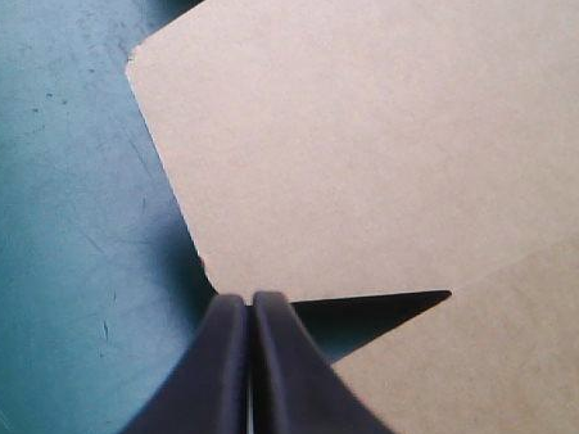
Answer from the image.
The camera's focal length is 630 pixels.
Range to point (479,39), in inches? about 11.1 in
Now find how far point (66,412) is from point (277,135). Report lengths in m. about 0.148 m
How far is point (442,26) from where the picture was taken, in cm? about 28.5 cm
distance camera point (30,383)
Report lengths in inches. about 10.8 in
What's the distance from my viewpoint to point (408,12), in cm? about 28.7 cm
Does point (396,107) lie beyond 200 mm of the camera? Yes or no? yes
